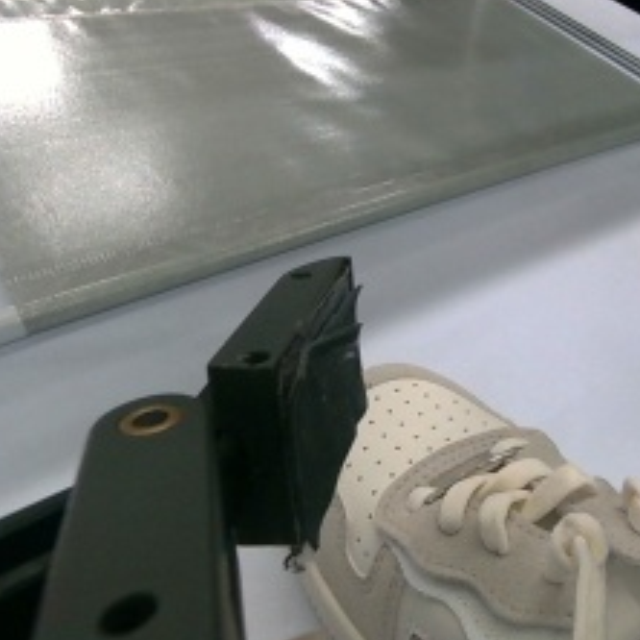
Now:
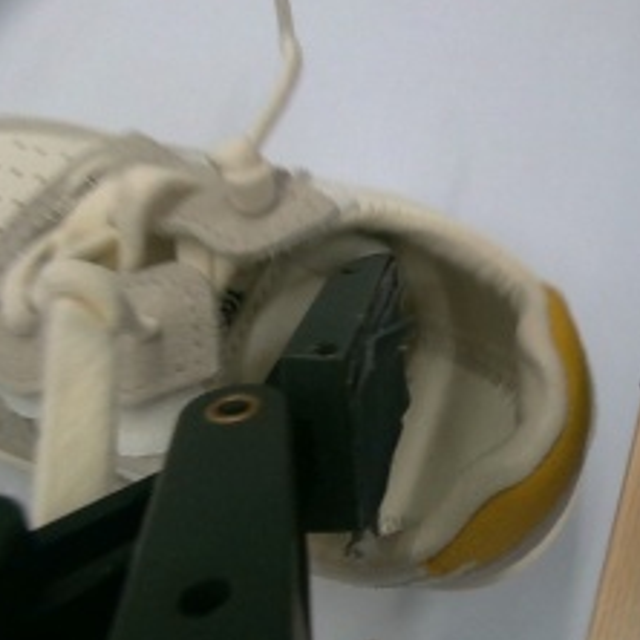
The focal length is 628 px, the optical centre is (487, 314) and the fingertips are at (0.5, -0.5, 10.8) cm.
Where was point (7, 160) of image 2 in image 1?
[447, 407]
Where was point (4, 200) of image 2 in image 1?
[438, 433]
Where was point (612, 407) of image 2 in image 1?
out of view
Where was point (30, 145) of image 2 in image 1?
[462, 405]
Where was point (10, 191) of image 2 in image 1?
[443, 429]
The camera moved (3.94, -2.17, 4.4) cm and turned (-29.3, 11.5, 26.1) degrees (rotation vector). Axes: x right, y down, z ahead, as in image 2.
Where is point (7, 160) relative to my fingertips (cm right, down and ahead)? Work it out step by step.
In image 1: (447, 407)
Lens distortion: small
With the camera's turn undone = (447, 407) rotated by (29.3, -11.5, -26.1) degrees = (286, 124)
Parallax in x = 286 - 7 = 279 px
Pixels from centre = 286 - 487 = -201 px
Depth = (focal length * move right - pixels from centre * move ahead) / parallax = (628 * 3.94 - (-201) * 4.4) / 279 = (2474.32 - (-884.4)) / 279 = 3358.72 / 279 = 12.0 cm
Right of the camera = (x - centre x) * depth / focal length = (7 - 487) * 12.0 / 628 = -9.2 cm
Down from the camera = (y - centre y) * depth / focal length = (160 - 314) * 12.0 / 628 = -2.9 cm
Offset = (right, down, depth) - fingertips = (-9.2, -2.9, 12.0) - (0.5, -0.5, 10.8) = (-9.7, -2.4, 1.2) cm
Between the fingers? no
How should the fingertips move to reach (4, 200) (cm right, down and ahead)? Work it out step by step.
In image 1: (438, 433)
Lens distortion: small
With the camera's turn undone = (438, 433) rotated by (29.3, -11.5, -26.1) degrees = (292, 154)
Parallax in x = 292 - 4 = 288 px
Pixels from centre = 292 - 487 = -195 px
Depth = (focal length * move right - pixels from centre * move ahead) / parallax = (628 * 3.94 - (-195) * 4.4) / 288 = (2474.32 - (-858)) / 288 = 3332.32 / 288 = 11.6 cm
Right of the camera = (x - centre x) * depth / focal length = (4 - 487) * 11.6 / 628 = -8.9 cm
Down from the camera = (y - centre y) * depth / focal length = (200 - 314) * 11.6 / 628 = -2.1 cm
Offset = (right, down, depth) - fingertips = (-8.9, -2.1, 11.6) - (0.5, -0.5, 10.8) = (-9.4, -1.6, 0.8) cm
Between the fingers? no
